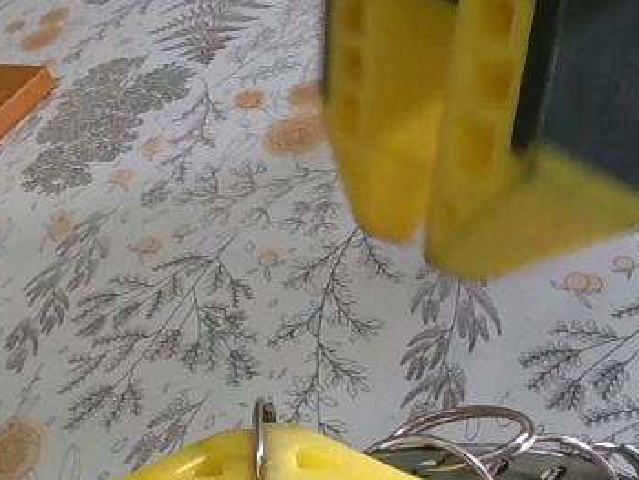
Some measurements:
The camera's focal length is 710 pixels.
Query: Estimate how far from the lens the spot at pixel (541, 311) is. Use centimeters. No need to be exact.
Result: It's about 29 cm away.
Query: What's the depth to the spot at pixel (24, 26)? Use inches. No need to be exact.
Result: About 24 in.
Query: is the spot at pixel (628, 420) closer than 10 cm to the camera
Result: no
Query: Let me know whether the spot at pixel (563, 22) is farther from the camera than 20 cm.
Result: no
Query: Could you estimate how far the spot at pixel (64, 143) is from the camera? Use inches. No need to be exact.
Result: Roughly 18 in.
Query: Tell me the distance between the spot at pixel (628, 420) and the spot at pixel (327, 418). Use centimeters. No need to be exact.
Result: Straight line: 10 cm.
